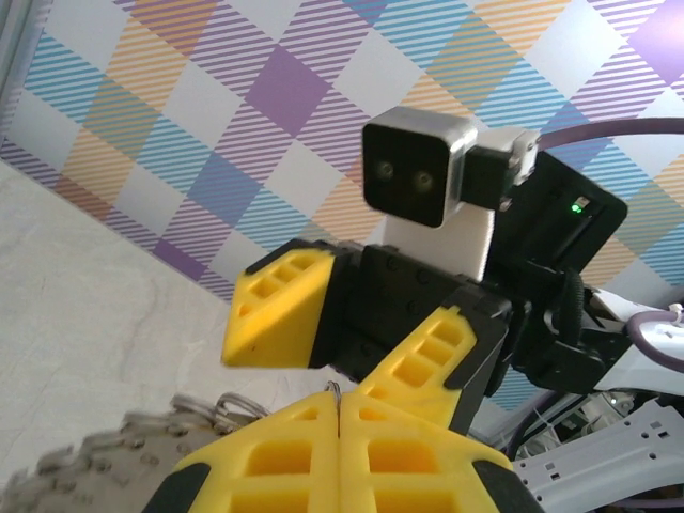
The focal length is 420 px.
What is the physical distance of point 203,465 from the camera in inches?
2.48

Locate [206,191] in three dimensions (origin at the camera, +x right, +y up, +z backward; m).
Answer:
(-0.199, 0.102, -0.645)

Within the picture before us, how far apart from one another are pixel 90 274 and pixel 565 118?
2.153 ft

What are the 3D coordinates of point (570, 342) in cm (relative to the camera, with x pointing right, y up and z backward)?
(13.6, -4.9, -24.2)

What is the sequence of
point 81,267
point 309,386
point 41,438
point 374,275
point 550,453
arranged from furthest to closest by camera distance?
1. point 309,386
2. point 81,267
3. point 550,453
4. point 41,438
5. point 374,275

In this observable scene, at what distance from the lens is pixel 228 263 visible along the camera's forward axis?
697mm

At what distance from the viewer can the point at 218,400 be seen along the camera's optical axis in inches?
19.00

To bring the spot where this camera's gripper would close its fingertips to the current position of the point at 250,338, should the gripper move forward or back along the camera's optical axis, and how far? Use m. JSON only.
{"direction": "forward", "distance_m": 0.062}

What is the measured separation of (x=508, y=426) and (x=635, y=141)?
54.7 centimetres

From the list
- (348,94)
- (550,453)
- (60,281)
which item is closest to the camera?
(550,453)

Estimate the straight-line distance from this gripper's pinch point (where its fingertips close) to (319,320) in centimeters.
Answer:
9.9

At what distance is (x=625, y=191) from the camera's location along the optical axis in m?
0.61

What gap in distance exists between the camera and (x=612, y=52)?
0.53 m

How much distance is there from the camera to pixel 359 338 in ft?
0.67

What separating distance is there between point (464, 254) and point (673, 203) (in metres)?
0.62

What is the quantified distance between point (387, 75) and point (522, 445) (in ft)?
2.14

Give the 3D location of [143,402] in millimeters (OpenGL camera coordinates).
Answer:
(-203, -152, -439)

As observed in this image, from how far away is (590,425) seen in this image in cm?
63.1

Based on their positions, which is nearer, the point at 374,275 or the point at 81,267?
the point at 374,275

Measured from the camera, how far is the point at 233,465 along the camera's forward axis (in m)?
0.06

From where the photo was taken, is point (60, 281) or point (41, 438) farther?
point (60, 281)

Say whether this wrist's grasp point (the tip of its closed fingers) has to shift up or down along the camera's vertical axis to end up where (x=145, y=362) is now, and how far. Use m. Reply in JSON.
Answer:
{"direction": "down", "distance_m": 0.084}

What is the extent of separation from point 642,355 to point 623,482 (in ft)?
0.58

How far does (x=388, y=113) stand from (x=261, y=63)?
45.4 cm

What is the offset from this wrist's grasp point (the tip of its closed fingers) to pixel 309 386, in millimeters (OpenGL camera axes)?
(-40, -155, -528)

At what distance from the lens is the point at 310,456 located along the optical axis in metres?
0.07

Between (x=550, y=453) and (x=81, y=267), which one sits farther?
(x=81, y=267)
